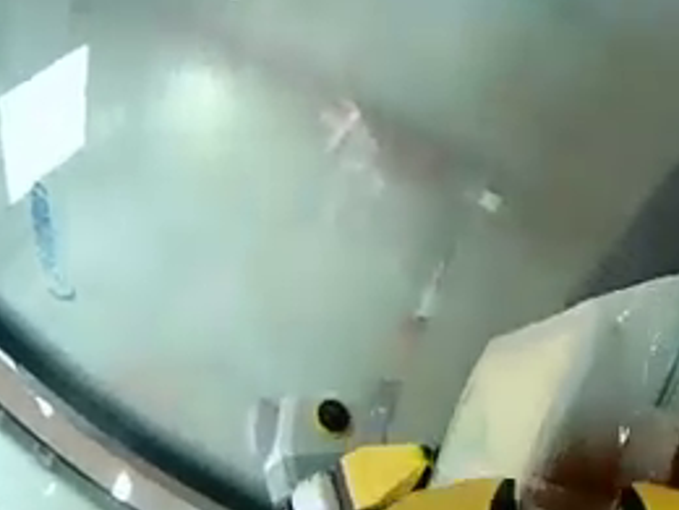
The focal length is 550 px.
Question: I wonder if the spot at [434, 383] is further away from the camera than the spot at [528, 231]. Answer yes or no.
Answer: yes

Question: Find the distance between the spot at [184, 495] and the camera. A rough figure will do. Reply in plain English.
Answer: The spot at [184, 495] sits 0.94 m from the camera.

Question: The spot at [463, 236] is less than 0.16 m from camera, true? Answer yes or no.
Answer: no

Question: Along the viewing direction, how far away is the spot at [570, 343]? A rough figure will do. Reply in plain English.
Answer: As far as I can tell, the spot at [570, 343] is 0.12 m from the camera.

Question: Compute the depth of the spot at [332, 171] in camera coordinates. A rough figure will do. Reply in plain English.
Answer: From the lens, the spot at [332, 171] is about 0.40 m away.

